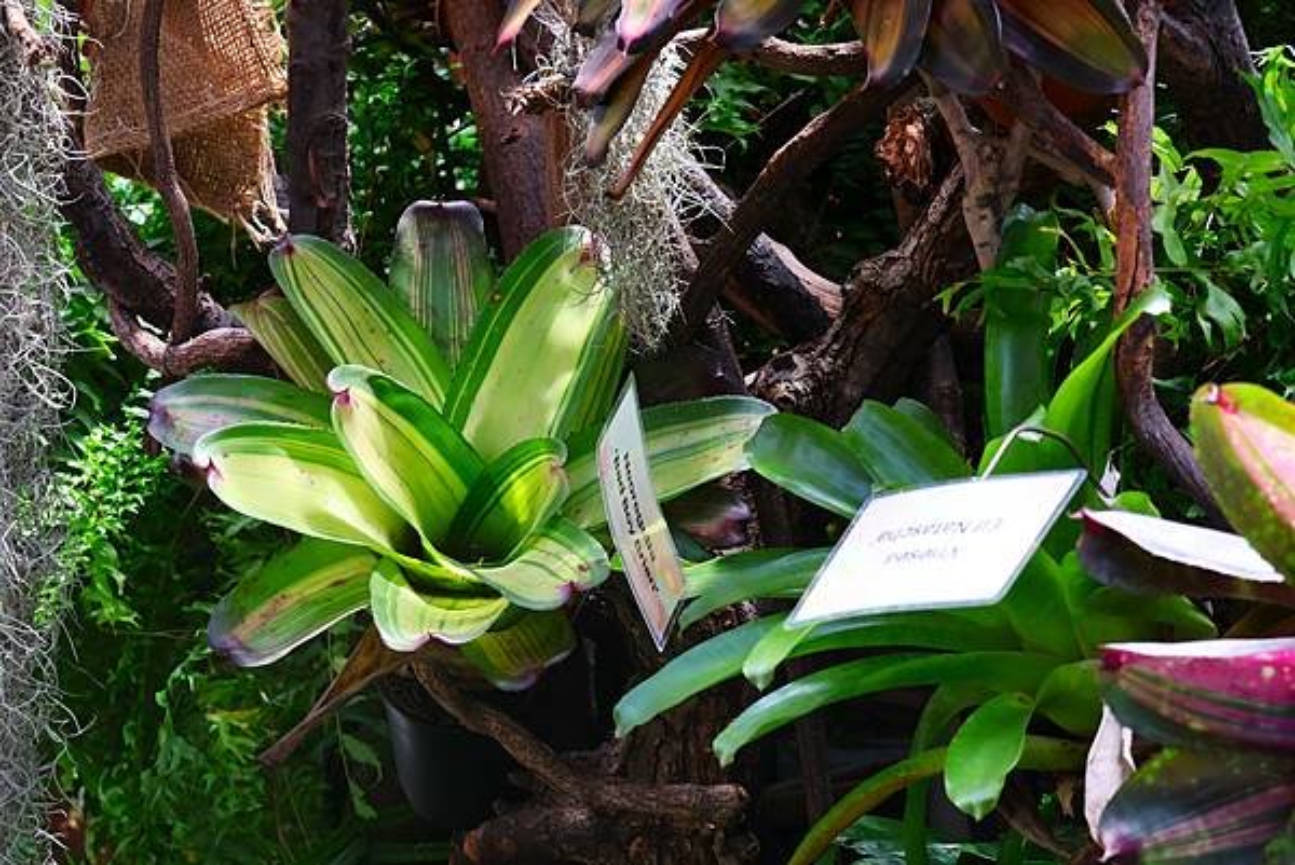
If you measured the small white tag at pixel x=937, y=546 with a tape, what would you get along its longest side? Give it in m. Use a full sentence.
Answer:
The actual length of the small white tag at pixel x=937, y=546 is close to 0.19 m.
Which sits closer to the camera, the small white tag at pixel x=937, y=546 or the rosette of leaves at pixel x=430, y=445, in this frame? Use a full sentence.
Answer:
Comparing the small white tag at pixel x=937, y=546 with the rosette of leaves at pixel x=430, y=445, the nearer to the camera is the small white tag.
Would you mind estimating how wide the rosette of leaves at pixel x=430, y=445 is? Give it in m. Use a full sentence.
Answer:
The real width of the rosette of leaves at pixel x=430, y=445 is roughly 0.40 m.
